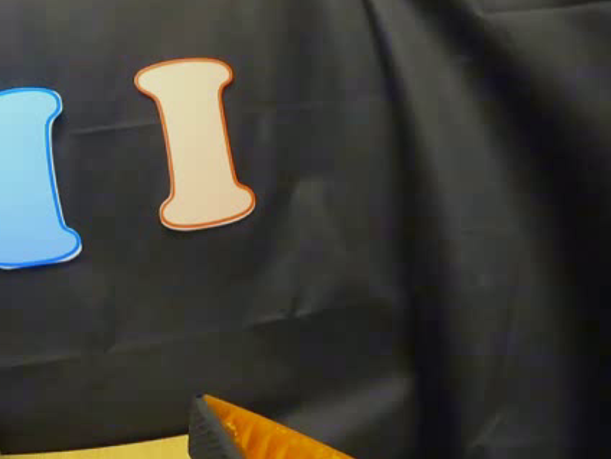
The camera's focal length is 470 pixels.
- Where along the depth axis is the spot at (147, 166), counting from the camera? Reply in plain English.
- 645 mm, roughly.
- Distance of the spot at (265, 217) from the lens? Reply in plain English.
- Approximately 749 mm.
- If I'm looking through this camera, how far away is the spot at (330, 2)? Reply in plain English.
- That's 799 mm.
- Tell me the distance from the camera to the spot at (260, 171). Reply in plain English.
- The camera is 743 mm from the spot at (260, 171).
